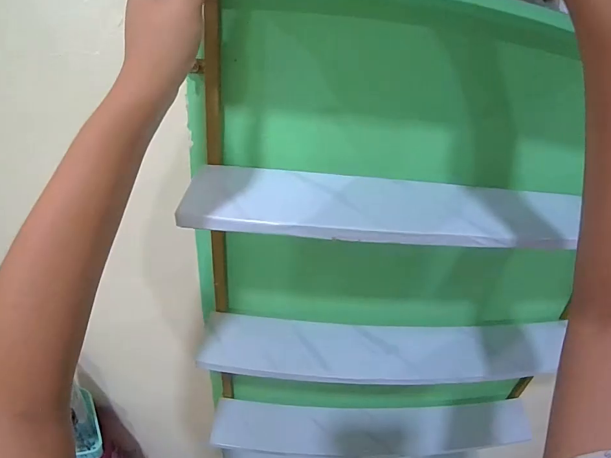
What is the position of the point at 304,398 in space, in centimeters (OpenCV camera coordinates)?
(0.6, 31.1, 68.3)

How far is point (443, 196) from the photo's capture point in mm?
421

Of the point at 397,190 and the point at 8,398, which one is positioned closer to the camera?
the point at 8,398

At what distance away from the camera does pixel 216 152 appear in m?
0.439

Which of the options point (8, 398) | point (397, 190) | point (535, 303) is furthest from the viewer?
point (535, 303)

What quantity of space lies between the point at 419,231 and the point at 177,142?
0.341m

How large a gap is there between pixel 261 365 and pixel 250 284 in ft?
0.402

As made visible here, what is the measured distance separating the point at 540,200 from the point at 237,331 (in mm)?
422

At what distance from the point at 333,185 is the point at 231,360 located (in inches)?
10.06

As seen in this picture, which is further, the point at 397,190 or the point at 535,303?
the point at 535,303

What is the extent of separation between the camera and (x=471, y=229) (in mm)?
375

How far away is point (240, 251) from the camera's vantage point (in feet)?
1.798

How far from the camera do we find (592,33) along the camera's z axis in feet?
0.493

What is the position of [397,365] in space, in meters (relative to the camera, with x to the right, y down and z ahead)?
(0.127, 0.185, 0.507)

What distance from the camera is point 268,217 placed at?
1.192 ft

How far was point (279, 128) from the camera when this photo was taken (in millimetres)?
435

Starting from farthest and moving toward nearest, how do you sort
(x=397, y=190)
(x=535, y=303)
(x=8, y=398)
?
(x=535, y=303) → (x=397, y=190) → (x=8, y=398)

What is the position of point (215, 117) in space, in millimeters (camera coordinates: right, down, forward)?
(-96, -120, 411)

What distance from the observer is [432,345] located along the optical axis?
1.754ft

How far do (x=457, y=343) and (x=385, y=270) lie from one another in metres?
0.160

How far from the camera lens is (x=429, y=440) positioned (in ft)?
2.242

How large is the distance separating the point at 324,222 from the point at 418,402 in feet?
1.590
